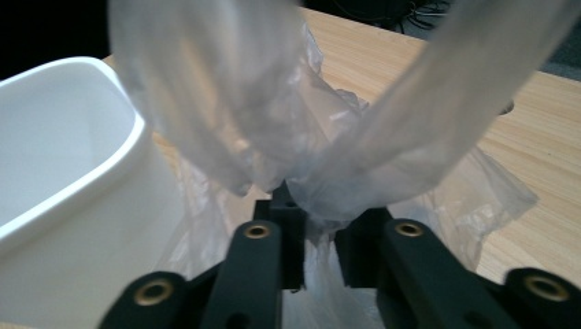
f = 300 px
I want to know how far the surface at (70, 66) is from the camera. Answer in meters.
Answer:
The camera is 0.187 m from the surface at (70, 66).
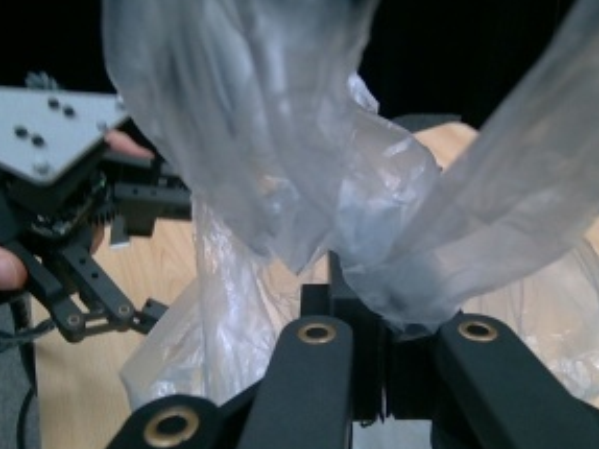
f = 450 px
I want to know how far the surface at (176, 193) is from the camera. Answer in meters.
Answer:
The camera is 0.276 m from the surface at (176, 193).
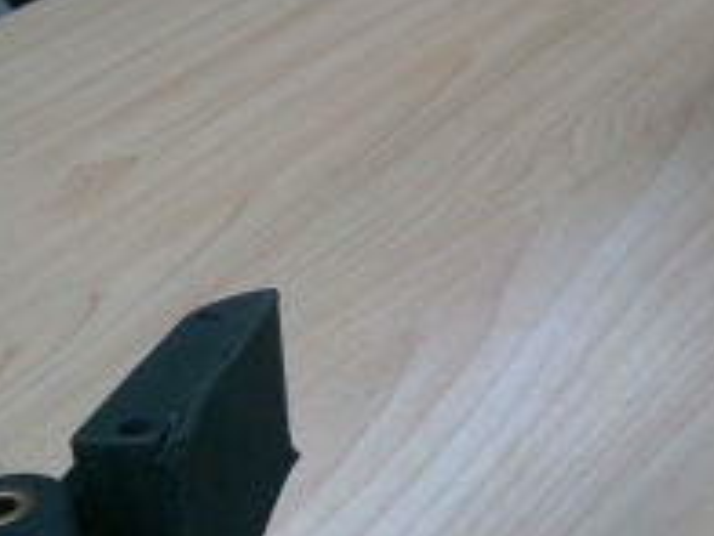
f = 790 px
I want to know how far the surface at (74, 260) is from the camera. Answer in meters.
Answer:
The camera is 0.308 m from the surface at (74, 260).
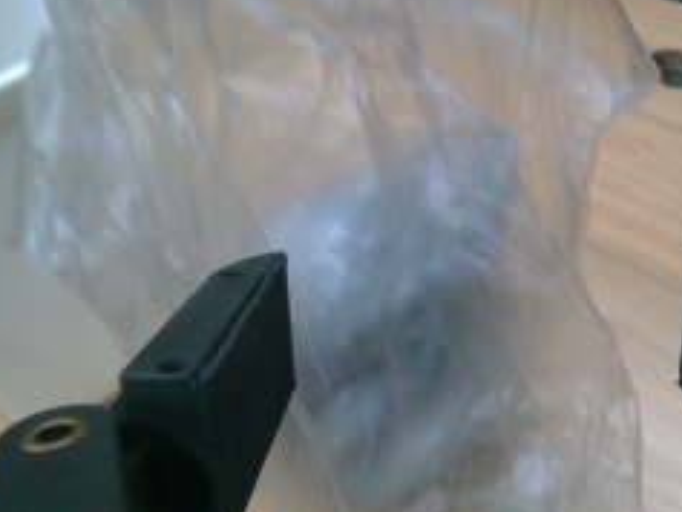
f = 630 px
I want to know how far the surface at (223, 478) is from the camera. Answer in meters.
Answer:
The camera is 0.074 m from the surface at (223, 478).
